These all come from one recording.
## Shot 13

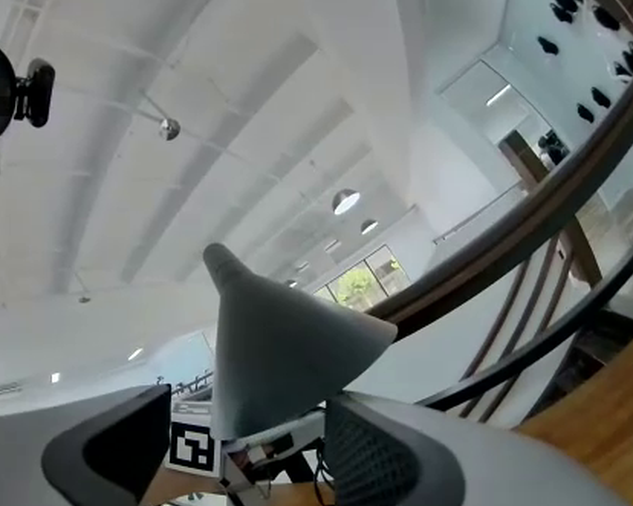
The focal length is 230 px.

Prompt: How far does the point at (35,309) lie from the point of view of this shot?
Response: Approx. 2.21 m.

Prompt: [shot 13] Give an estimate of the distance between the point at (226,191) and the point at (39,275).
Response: Approx. 3.98 m.

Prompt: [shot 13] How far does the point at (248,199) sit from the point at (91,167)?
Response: Approx. 3.20 m.

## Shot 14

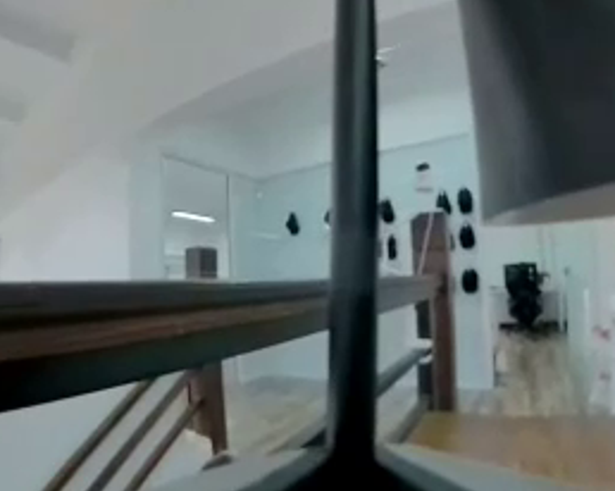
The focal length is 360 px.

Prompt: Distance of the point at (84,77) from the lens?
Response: Approx. 3.32 m.

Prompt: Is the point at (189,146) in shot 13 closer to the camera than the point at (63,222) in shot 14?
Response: Yes.

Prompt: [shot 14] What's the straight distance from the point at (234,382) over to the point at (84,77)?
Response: Approx. 3.75 m.

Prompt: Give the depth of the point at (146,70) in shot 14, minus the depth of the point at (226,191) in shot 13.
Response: -1.61 m.

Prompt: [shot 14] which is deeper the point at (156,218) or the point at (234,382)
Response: The point at (234,382).

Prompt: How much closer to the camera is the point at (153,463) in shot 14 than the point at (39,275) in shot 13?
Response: 0.40 m.

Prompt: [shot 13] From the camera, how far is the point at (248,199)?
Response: Approx. 4.89 m.

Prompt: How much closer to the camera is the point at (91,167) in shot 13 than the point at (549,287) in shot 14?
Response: 2.73 m.

